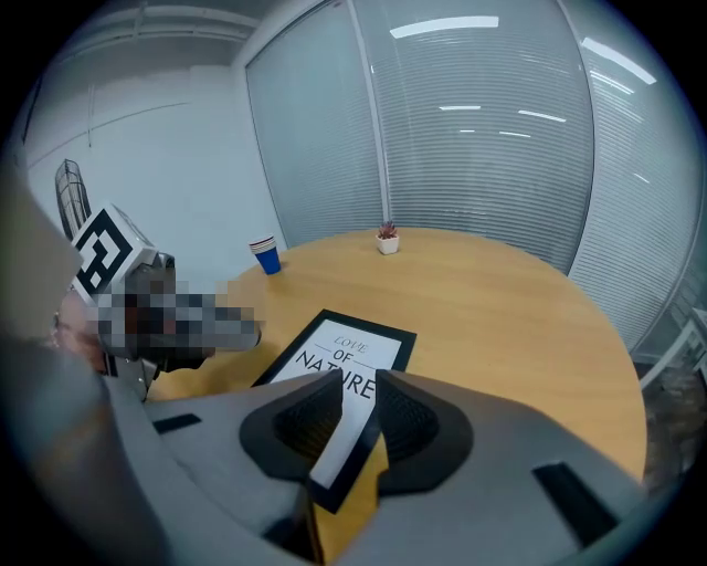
estimated depth of the surface at column 356, row 189 = 96.6 centimetres
the surface at column 473, row 370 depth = 15.8 centimetres
camera range to the surface at column 422, row 159 = 70.1 centimetres
depth of the surface at column 345, row 342 = 21.7 centimetres
nearer of the surface at column 401, row 176 and the surface at column 363, row 420 = the surface at column 363, row 420
